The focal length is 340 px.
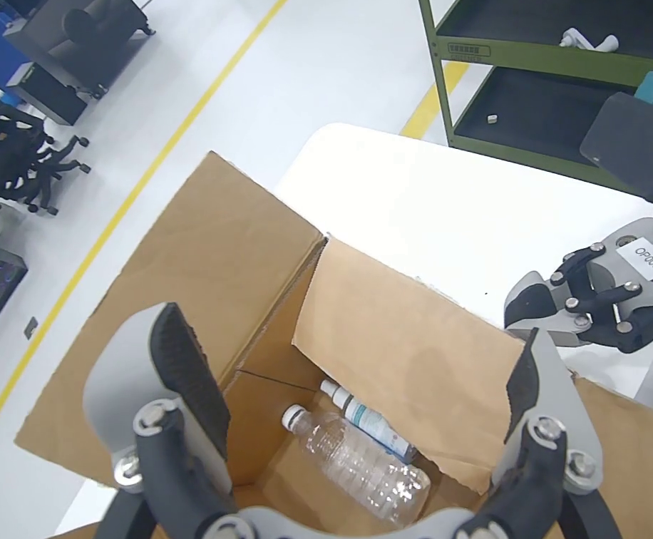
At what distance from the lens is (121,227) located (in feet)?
6.635

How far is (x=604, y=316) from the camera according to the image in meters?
0.195

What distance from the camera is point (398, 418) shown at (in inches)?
10.49

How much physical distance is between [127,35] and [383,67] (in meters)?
2.498

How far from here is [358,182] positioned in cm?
56.9

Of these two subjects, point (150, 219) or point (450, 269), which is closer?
point (450, 269)

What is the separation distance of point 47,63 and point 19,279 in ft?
5.747

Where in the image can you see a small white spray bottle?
(372, 419)

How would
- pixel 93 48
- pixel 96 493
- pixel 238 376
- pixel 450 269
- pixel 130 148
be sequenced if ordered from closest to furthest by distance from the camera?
pixel 238 376 → pixel 450 269 → pixel 96 493 → pixel 130 148 → pixel 93 48

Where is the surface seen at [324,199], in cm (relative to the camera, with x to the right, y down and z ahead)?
(-0.3, -11.4, 58.4)

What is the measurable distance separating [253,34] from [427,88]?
1.418 metres

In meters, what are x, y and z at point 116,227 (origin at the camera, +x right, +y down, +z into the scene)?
(-1.189, -0.233, 2.046)

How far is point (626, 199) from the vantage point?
37.2 centimetres

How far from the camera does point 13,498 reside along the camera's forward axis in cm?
148.9

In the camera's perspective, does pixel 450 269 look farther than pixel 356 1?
No

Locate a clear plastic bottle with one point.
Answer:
(357, 468)

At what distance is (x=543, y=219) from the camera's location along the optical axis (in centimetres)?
40.8

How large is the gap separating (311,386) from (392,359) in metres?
0.176

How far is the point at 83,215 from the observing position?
7.475 feet

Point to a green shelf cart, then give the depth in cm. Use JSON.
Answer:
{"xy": [591, 43], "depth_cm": 69.8}
